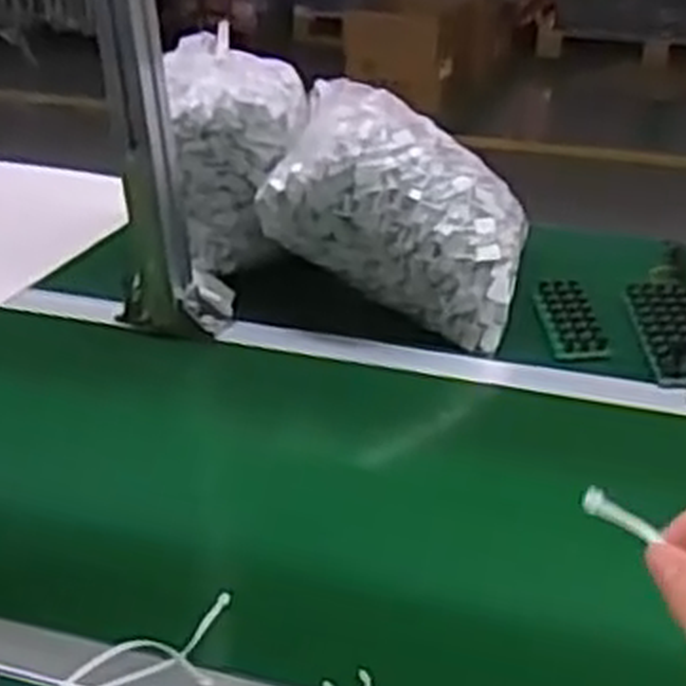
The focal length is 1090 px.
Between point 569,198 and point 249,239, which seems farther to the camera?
point 569,198

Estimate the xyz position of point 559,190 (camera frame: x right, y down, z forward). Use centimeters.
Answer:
(47.3, -33.3, 236.2)

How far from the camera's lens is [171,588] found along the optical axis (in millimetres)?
1196

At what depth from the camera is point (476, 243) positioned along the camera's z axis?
105.2cm

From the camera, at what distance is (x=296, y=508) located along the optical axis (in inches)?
47.81

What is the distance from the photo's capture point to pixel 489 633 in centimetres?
118.2

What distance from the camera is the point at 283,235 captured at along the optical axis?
1.085m

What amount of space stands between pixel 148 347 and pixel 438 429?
1.067 feet

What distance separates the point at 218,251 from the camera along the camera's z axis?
114.7cm

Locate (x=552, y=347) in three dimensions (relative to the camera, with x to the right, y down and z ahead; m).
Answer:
(0.202, 0.004, 1.039)

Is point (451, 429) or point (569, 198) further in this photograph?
point (569, 198)

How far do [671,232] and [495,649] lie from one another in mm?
1368

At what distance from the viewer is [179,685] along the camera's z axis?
27.21 inches

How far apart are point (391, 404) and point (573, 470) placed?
0.213 meters

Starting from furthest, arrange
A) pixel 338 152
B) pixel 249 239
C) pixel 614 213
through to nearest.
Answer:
pixel 614 213, pixel 249 239, pixel 338 152

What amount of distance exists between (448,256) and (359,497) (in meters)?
0.316

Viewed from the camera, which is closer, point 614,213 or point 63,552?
point 63,552

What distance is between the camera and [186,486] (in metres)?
1.207

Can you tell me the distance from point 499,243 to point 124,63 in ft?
1.242

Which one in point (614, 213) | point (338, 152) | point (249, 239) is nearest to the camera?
point (338, 152)

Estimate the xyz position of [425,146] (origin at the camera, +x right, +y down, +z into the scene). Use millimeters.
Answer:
(80, -189, 1059)

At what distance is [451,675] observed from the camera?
1.182 metres

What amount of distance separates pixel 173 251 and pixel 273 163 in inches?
5.10
